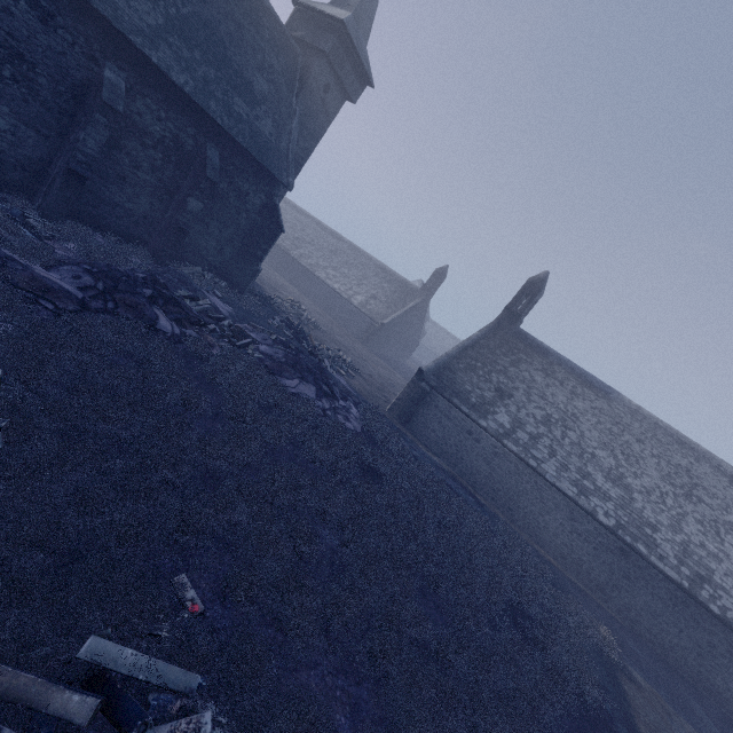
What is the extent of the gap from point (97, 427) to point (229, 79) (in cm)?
1735

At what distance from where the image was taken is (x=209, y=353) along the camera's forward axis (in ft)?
39.5

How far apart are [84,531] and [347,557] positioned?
4.86 m

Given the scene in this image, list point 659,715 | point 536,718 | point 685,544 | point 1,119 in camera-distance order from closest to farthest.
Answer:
point 536,718
point 659,715
point 1,119
point 685,544

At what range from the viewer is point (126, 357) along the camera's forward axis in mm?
9242

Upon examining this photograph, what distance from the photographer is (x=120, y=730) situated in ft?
10.6

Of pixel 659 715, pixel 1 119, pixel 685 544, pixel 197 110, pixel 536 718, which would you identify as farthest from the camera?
pixel 685 544

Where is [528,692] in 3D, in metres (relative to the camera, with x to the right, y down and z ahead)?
(3.25, 6.54, 7.36)

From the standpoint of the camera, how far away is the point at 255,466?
8.79 m

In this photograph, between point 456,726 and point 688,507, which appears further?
point 688,507

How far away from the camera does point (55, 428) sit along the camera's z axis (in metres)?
5.73

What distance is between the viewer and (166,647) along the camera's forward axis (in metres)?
4.12

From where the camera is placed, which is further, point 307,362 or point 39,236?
point 307,362

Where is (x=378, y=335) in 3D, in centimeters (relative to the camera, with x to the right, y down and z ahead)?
(132, -347, 4038)

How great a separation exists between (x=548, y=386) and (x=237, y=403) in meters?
18.7

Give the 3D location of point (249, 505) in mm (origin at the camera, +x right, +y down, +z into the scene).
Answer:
(-2212, 2622, 6906)

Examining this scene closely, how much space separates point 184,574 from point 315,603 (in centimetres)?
216

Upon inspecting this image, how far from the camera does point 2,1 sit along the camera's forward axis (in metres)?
10.4

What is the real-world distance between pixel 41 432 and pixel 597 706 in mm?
13696

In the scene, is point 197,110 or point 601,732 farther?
point 197,110

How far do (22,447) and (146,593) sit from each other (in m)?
2.64

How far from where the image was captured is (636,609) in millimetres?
16094

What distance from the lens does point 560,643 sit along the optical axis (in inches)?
399
